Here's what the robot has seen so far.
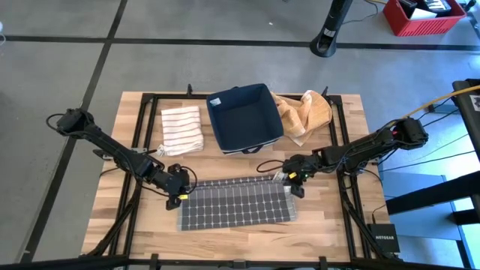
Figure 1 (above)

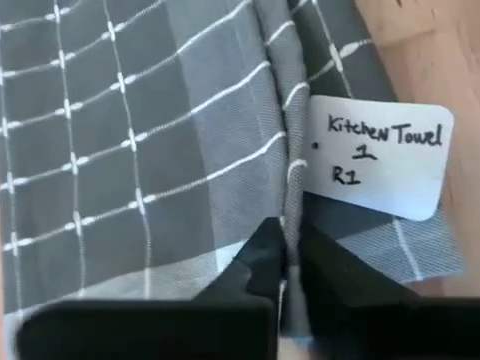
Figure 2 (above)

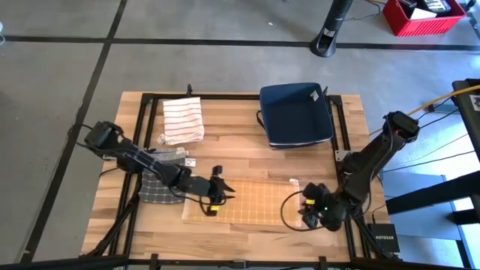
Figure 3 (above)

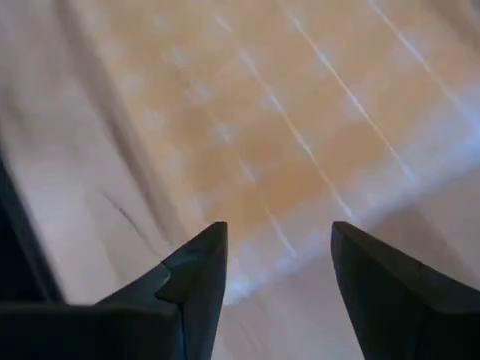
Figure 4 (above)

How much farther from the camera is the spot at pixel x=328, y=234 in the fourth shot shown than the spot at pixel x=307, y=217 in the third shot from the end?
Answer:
57 millimetres
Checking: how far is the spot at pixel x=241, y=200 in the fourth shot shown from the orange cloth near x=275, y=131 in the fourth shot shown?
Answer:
45 millimetres
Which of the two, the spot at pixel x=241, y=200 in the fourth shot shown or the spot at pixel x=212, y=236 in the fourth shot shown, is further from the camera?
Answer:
the spot at pixel x=241, y=200 in the fourth shot shown
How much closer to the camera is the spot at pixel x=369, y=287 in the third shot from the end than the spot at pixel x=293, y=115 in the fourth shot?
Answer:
126 millimetres
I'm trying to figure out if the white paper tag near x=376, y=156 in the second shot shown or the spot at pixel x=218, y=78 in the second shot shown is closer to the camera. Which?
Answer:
the white paper tag near x=376, y=156 in the second shot shown
